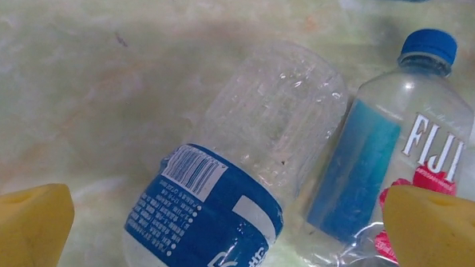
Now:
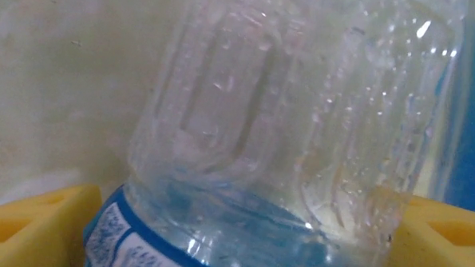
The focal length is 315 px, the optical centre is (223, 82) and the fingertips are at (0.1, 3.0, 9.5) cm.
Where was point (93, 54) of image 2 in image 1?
[137, 110]
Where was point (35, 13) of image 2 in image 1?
[108, 88]
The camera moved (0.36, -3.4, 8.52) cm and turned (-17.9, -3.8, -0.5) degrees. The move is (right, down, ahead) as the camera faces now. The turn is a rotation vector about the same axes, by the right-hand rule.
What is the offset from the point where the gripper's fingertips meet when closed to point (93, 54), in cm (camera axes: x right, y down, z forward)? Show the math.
Match in image 1: (137, 110)
Lens distortion: small
Corrected for the turn = (137, 110) rotated by (17.9, 3.8, 0.5) degrees = (158, 10)
Shift in x = 158 − 93 = 65 px
Pixels from centre = 158 − 223 = -65 px
Depth = (focal length × move right − pixels from centre × move ahead) / shift = (315 × 0.36 − (-65) × 8.52) / 65 = (113.4 − (-553.8)) / 65 = 667.2 / 65 = 10.3 cm
Right of the camera = (x − centre x) × depth / focal length = (93 − 223) × 10.3 / 315 = -4.3 cm
Down from the camera = (y − centre y) × depth / focal length = (54 − 82) × 10.3 / 315 = -0.9 cm
Offset = (right, down, depth) − fingertips = (-4.3, -0.9, 10.3) − (0.1, 3.0, 9.5) = (-4.4, -3.9, 0.8) cm
Would closing now pinch that exact spot? no
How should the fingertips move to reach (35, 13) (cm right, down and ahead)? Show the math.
Match in image 1: (108, 88)
Lens distortion: small
Corrected for the turn = (108, 88) rotated by (17.9, 3.8, 0.5) degrees = (127, -13)
Shift in x = 127 − 35 = 92 px
Pixels from centre = 127 − 223 = -96 px
Depth = (focal length × move right − pixels from centre × move ahead) / shift = (315 × 0.36 − (-96) × 8.52) / 92 = (113.4 − (-817.92)) / 92 = 931.32 / 92 = 10.1 cm
Right of the camera = (x − centre x) × depth / focal length = (35 − 223) × 10.1 / 315 = -6.0 cm
Down from the camera = (y − centre y) × depth / focal length = (13 − 82) × 10.1 / 315 = -2.2 cm
Offset = (right, down, depth) − fingertips = (-6.0, -2.2, 10.1) − (0.1, 3.0, 9.5) = (-6.1, -5.2, 0.6) cm
Would closing now pinch that exact spot? no
